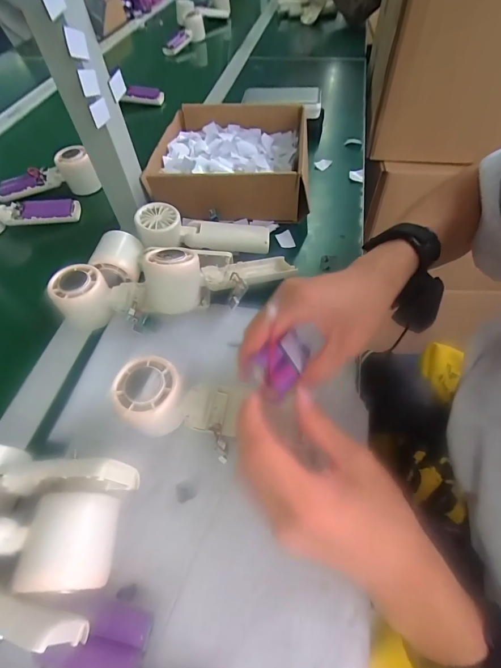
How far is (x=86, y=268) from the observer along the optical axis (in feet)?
1.18

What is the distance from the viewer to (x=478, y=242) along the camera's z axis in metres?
0.33

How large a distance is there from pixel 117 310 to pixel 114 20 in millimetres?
1210

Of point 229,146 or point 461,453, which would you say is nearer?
point 461,453

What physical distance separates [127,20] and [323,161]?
1020 millimetres

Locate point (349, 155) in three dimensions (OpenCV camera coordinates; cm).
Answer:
(16.8, -30.4, 56.4)

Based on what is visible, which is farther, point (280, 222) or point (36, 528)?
point (280, 222)

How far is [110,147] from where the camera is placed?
376mm

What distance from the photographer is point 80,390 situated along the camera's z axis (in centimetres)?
33.0

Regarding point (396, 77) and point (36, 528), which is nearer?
point (36, 528)

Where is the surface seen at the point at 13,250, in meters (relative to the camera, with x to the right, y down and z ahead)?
(-0.374, -0.131, 0.523)

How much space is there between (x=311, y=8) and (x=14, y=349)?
1.20 m

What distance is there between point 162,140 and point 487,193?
0.41m

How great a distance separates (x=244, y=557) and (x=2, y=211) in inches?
21.41

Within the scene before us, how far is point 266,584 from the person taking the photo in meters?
0.23

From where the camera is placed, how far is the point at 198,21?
2.772 ft

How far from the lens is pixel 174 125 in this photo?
498mm

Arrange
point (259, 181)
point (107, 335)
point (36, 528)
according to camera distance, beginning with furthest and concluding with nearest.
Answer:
1. point (259, 181)
2. point (107, 335)
3. point (36, 528)

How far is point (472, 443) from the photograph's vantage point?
286 millimetres

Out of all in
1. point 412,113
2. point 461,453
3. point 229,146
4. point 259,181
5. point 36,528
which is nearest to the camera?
point 36,528

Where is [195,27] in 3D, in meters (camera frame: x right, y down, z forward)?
(-0.142, -0.797, 0.861)

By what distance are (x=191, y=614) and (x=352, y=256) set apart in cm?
39.5

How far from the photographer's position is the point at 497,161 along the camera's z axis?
1.013 ft
